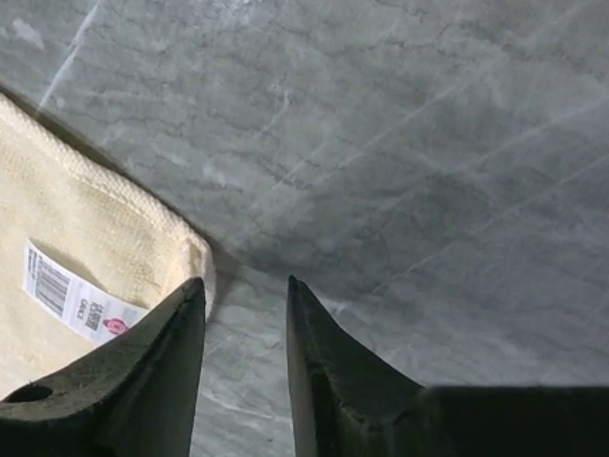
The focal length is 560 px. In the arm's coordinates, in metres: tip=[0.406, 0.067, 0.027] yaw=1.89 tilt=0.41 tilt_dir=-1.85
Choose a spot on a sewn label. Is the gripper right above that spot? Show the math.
Sewn label: pixel (87, 310)
Going straight down, the gripper lands at: (259, 263)
Gap right in the picture ≈ -0.063 m
Gap up in the picture ≈ -0.036 m
Picture right, in the arm's axes = (cos(yaw), sin(yaw)) = (cos(1.89), sin(1.89)) = (-0.314, 0.949)
Picture up, in the arm's axes = (-sin(yaw), cos(yaw)) = (-0.949, -0.314)
Move = gap right × picture right + gap up × picture up = -0.063 × (-0.314, 0.949) + (-0.036) × (-0.949, -0.314) = (0.054, -0.048) m
Goal = tip + move = (0.406, 0.067) + (0.054, -0.048) = (0.460, 0.019) m
Distance to move = √(0.054² + (-0.048)²) = 0.072 m
Lined up (within 0.02 m)? 0.072 ≥ 0.02, so no
